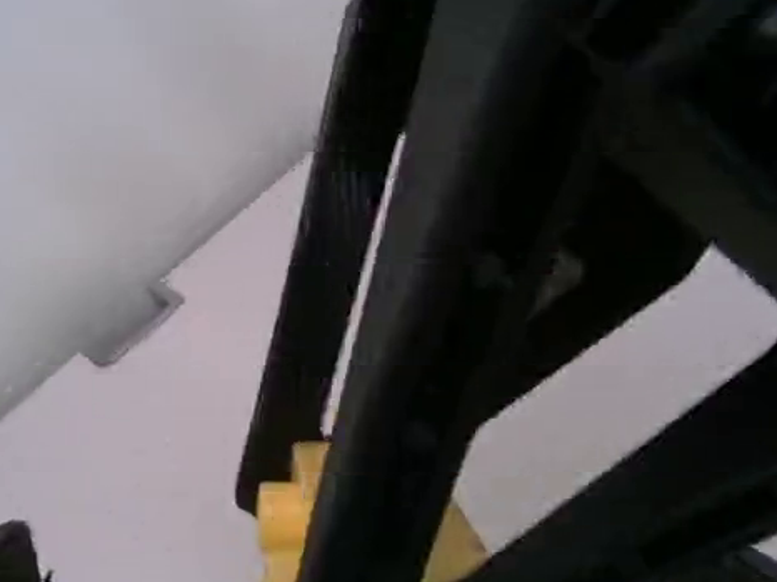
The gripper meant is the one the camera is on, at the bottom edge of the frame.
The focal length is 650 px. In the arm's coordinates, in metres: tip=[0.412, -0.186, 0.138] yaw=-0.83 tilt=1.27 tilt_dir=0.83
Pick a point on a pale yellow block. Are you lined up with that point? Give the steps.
Pale yellow block: at (285, 511)
Where the gripper would land, going straight down: (349, 554)
Gap right in the picture ≈ -0.003 m
Gap up in the picture ≈ -0.003 m
Picture right, in the arm's axes = (cos(yaw), sin(yaw)) = (cos(-0.83), sin(-0.83)) = (0.675, -0.738)
Picture up, in the arm's axes = (-sin(yaw), cos(yaw)) = (0.738, 0.675)
Move = gap right × picture right + gap up × picture up = -0.003 × (0.675, -0.738) + (-0.003) × (0.738, 0.675) = (-0.004, 0.000) m
New position = tip + move = (0.412, -0.186) + (-0.004, 0.000) = (0.408, -0.186) m
Length of the move = √((-0.004)² + 0.000²) = 0.004 m
Lined up (within 0.02 m)? 0.004 < 0.02, so yes
